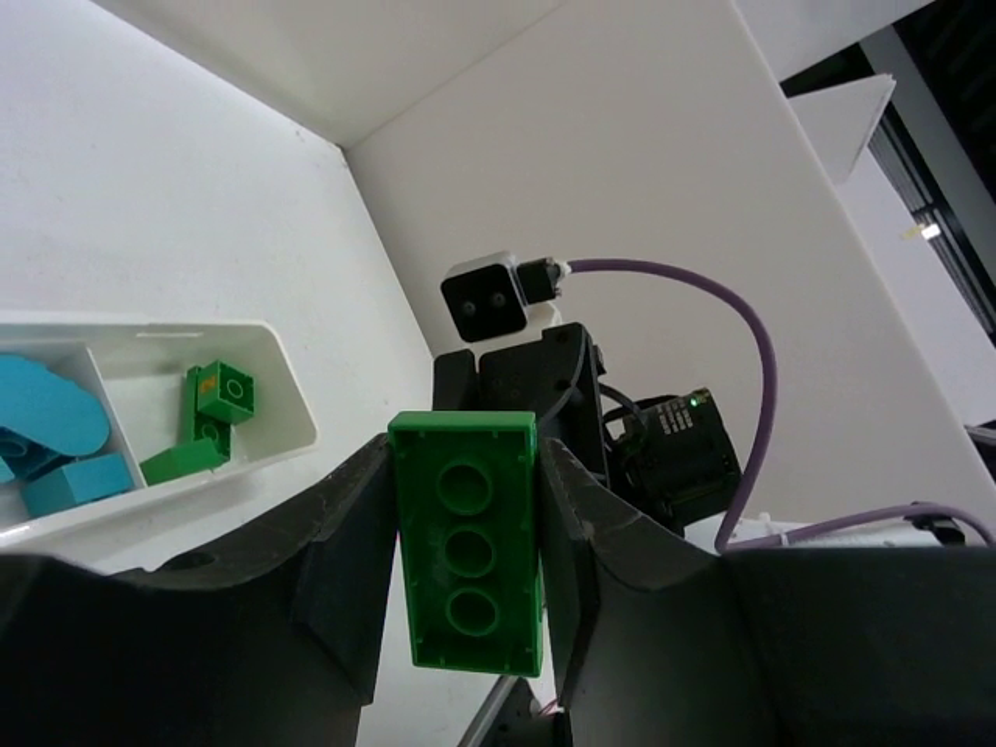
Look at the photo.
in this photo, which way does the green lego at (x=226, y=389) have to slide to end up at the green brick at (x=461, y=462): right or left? Right.
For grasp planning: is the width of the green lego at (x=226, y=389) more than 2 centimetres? Yes.
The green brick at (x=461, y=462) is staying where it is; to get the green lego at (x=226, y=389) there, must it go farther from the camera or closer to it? Closer.
